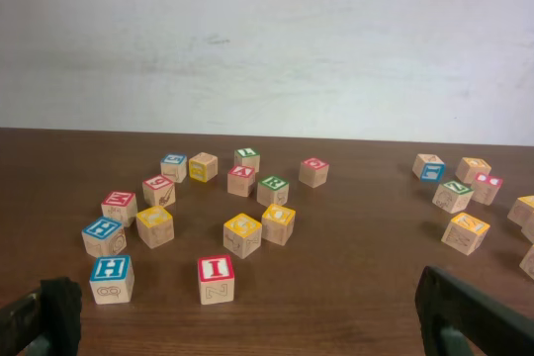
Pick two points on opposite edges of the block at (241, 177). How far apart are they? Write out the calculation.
Real size ~ 4.0 cm
Edges: (241, 166), (241, 195)
Apparent size = 195 - 166 = 29 px
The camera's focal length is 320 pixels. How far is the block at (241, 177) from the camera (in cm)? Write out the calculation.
Depth = focal length * real size / apparent size = 320 * 4.0 / 29 = 44.1 cm
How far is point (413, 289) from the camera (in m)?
0.087
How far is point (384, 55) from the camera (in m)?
0.555
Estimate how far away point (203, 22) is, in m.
0.531
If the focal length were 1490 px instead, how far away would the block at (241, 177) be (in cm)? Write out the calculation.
Depth = focal length * real size / apparent size = 1490 * 4.0 / 29 = 205.5 cm
